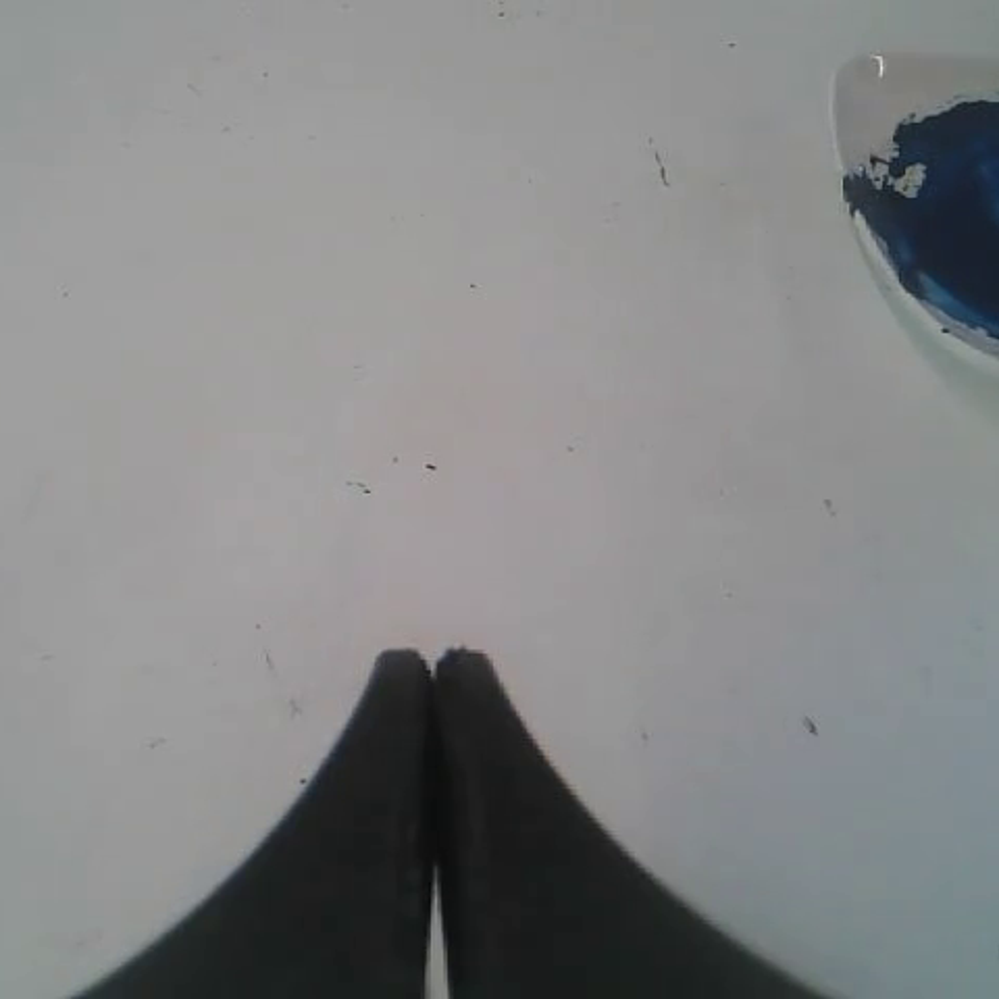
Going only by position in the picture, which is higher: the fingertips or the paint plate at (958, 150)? the paint plate at (958, 150)
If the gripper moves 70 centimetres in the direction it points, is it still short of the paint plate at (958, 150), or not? no
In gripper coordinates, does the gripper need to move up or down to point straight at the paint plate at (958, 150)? up
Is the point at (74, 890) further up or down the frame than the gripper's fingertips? down
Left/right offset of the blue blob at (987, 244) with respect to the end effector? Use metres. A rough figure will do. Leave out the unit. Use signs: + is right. +0.20
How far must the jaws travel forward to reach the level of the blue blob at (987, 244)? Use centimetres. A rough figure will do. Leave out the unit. 27
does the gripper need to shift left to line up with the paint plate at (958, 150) no
